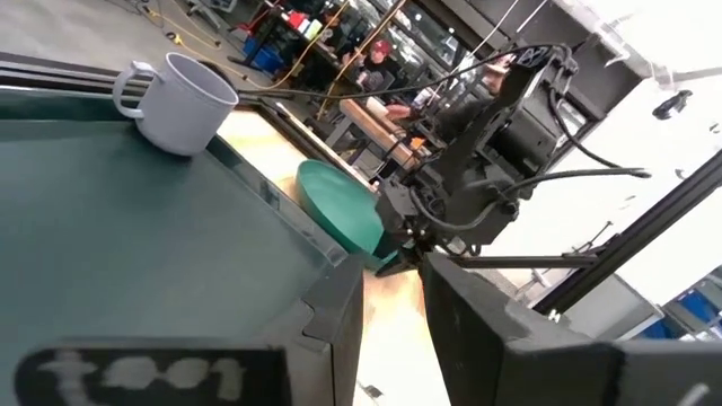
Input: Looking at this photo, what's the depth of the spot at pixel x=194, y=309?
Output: 0.285 m
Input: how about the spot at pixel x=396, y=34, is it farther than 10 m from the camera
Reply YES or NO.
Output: NO
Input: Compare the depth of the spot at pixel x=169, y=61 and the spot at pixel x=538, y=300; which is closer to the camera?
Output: the spot at pixel x=169, y=61
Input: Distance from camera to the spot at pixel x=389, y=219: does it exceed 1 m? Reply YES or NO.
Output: NO
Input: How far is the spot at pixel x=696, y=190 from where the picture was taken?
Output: 0.634 m
